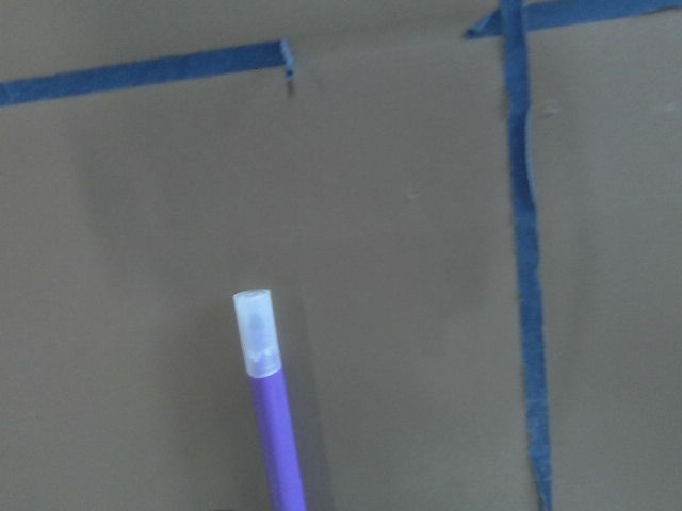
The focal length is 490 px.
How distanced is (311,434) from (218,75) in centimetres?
16.6

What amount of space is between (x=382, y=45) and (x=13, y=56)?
0.156 metres

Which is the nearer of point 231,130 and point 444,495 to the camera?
point 231,130

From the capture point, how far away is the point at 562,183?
20.4 cm

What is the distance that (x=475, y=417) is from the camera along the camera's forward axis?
225 mm

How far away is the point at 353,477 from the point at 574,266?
0.140 m

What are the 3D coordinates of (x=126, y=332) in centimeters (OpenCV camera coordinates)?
(-10.0, 3.6, 22.8)

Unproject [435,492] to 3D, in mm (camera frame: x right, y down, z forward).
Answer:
(44, 113, 233)

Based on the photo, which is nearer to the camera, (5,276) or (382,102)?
(382,102)

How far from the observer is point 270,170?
0.210 metres

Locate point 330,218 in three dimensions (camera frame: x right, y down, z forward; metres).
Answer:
(-0.005, -0.015, 0.212)

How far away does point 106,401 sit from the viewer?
23.5 centimetres

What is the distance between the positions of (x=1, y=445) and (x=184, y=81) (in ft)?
0.656

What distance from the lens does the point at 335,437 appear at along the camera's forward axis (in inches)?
9.07

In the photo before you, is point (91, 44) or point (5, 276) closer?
point (91, 44)

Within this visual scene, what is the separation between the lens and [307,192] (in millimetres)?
211

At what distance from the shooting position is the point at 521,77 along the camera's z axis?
0.647 feet

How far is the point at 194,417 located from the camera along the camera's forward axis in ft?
0.767

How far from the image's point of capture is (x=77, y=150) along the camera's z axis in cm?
21.4

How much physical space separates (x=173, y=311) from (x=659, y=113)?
0.727 feet

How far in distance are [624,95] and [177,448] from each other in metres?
0.252
